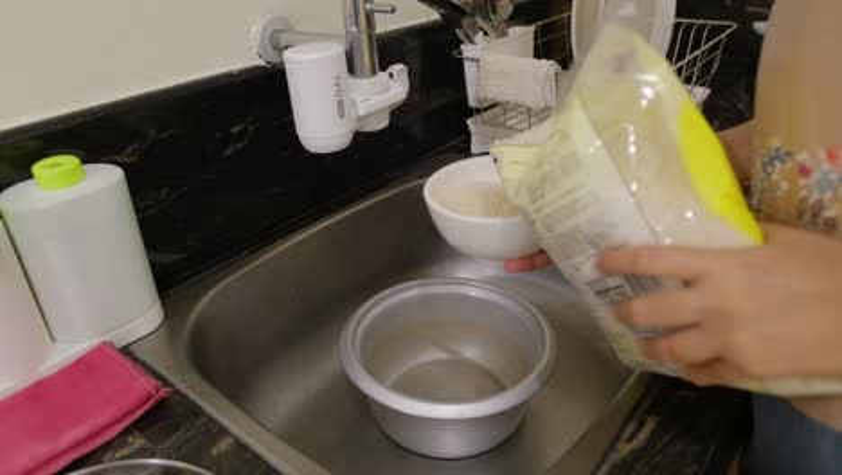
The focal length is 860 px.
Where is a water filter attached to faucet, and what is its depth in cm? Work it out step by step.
Position in the image: (335, 76)
Opposite edges: (281, 17), (371, 130)
Span in pixels = sqrt((371 - 281)**2 + (130 - 17)**2) = 144 px
True span ~ 14.7 cm
Distance from the camera = focal length * true span / span in pixels = 860 * 14.7 / 144 = 87.8 cm
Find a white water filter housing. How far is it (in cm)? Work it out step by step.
Position in the image: (321, 96)
Opposite edges: (310, 44), (331, 152)
Span in pixels = sqrt((331 - 310)**2 + (152 - 44)**2) = 110 px
True span ~ 10.9 cm
Distance from the camera = focal length * true span / span in pixels = 860 * 10.9 / 110 = 85.2 cm
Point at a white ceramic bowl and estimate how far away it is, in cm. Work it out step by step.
Position in the image: (472, 225)
Opposite edges: (436, 171), (517, 256)
Span in pixels = sqrt((517 - 436)**2 + (256 - 171)**2) = 117 px
True span ~ 11.4 cm
Distance from the camera = focal length * true span / span in pixels = 860 * 11.4 / 117 = 83.8 cm
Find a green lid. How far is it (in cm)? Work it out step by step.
Position in the image: (58, 171)
Opposite edges: (33, 175), (83, 168)
Span in pixels = sqrt((83 - 33)**2 + (175 - 168)**2) = 50 px
True span ~ 4.6 cm
Distance from the camera = focal length * true span / span in pixels = 860 * 4.6 / 50 = 79.1 cm
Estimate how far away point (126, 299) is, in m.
0.834
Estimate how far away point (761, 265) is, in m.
0.589
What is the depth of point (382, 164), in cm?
114.7
